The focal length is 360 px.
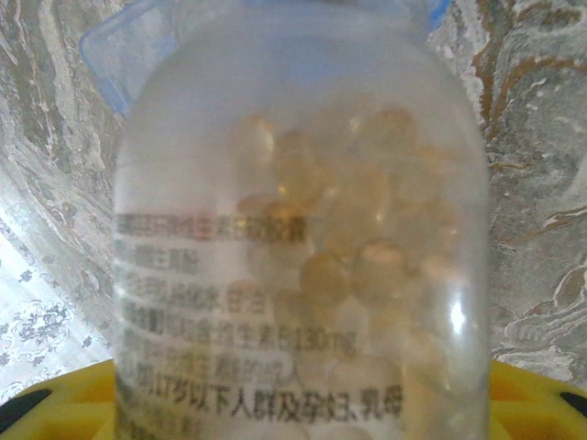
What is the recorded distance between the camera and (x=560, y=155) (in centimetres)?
8.3

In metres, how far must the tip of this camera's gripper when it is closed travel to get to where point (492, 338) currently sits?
0.079

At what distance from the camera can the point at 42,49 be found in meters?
0.150

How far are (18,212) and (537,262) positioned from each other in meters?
0.365

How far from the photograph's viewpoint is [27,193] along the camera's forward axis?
262mm

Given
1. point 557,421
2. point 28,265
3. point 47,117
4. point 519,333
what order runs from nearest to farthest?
point 557,421, point 519,333, point 47,117, point 28,265

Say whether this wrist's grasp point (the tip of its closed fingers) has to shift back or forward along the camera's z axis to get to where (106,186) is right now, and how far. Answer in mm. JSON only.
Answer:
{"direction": "forward", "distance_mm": 104}

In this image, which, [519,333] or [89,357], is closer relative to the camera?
[519,333]

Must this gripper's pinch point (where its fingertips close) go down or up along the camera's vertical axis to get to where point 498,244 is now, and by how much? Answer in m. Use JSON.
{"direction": "up", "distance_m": 0.028}

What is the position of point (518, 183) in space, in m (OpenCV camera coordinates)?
(0.057, -0.009, 0.091)

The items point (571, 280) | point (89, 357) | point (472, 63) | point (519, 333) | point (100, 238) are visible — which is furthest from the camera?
point (89, 357)

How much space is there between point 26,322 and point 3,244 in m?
0.090

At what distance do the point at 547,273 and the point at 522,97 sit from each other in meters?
0.054

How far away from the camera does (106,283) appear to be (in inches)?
12.01

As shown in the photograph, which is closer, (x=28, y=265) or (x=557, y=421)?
(x=557, y=421)

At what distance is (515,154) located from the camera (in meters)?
0.087

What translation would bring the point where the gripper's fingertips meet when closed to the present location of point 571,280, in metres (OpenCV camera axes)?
(0.076, -0.018, 0.008)

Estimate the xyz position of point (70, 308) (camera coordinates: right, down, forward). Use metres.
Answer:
(-0.269, 0.104, 0.420)

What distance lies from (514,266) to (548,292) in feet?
0.043

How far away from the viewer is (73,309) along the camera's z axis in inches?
16.68

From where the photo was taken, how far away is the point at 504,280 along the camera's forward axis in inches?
4.39

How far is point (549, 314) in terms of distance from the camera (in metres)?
0.111

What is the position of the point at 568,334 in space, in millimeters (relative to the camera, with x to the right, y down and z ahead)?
(85, 36, 112)

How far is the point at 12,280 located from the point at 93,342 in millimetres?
129

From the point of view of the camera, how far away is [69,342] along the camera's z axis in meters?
0.425

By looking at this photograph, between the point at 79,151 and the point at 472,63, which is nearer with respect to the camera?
the point at 472,63
